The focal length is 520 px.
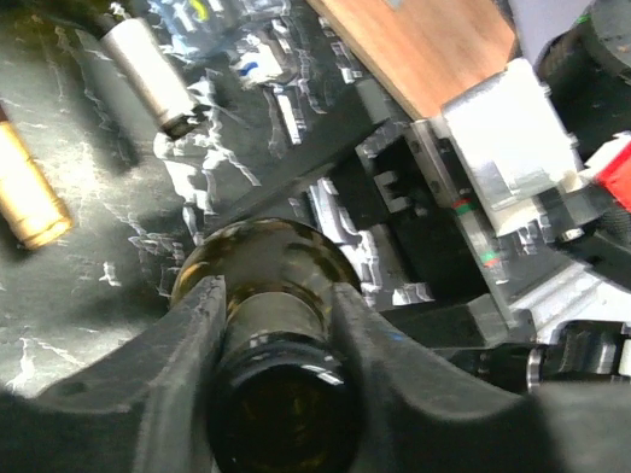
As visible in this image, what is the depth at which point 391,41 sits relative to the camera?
50.4 cm

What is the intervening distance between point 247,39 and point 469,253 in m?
0.204

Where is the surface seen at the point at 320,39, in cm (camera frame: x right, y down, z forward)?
(0.4, -17.6, 46.3)

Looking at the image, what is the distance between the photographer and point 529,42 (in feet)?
2.290

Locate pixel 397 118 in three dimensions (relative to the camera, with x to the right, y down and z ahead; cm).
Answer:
(7.9, -11.5, 51.5)

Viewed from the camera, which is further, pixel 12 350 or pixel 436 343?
pixel 12 350

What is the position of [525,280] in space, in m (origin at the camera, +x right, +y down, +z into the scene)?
(0.250, 0.052, 0.638)

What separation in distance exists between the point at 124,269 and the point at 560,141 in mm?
264

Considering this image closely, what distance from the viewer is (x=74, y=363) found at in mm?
306

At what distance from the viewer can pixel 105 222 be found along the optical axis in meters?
0.327

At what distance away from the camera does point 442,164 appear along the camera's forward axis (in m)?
0.231

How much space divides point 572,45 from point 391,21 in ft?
0.998

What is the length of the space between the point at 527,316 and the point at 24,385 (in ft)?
1.734

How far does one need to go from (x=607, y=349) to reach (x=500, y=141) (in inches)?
13.90

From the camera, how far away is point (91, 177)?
0.324 metres

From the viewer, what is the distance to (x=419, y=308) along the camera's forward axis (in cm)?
25.0

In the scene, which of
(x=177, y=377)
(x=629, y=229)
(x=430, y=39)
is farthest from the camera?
(x=430, y=39)

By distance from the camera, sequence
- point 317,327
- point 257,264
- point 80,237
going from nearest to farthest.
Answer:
point 317,327, point 257,264, point 80,237

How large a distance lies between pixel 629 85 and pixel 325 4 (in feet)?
0.988

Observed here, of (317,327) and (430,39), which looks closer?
(317,327)

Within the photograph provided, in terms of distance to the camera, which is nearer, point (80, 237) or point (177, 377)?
point (177, 377)

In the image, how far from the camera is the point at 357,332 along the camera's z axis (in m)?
0.104

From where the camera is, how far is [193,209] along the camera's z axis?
367 millimetres
